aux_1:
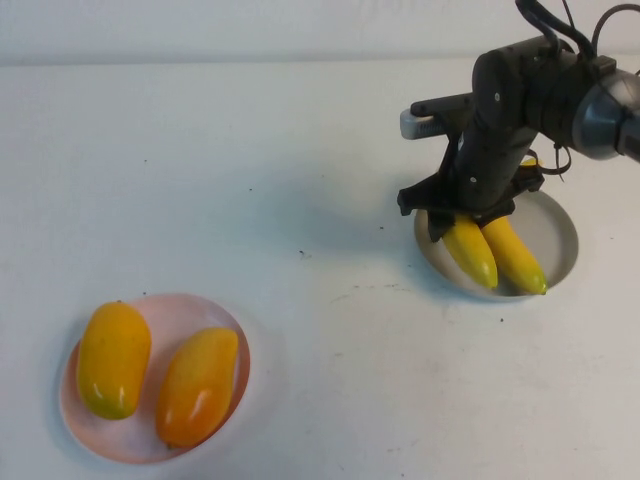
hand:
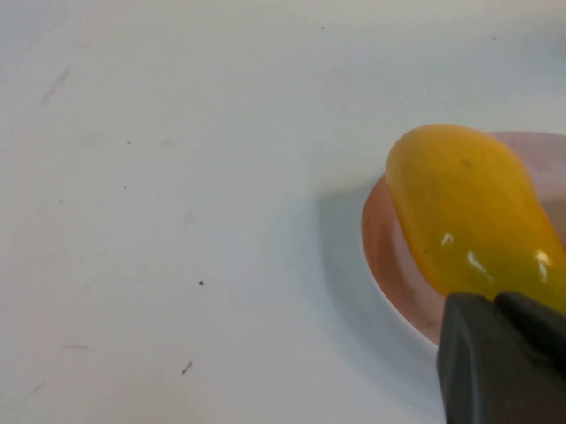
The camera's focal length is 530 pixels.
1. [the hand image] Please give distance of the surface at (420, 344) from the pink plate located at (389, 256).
53mm
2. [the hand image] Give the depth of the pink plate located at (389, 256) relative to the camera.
283mm
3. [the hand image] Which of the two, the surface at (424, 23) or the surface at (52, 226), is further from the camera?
the surface at (424, 23)
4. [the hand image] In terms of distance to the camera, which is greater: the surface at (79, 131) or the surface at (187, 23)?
the surface at (187, 23)
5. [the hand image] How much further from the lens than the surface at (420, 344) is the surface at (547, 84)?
167mm
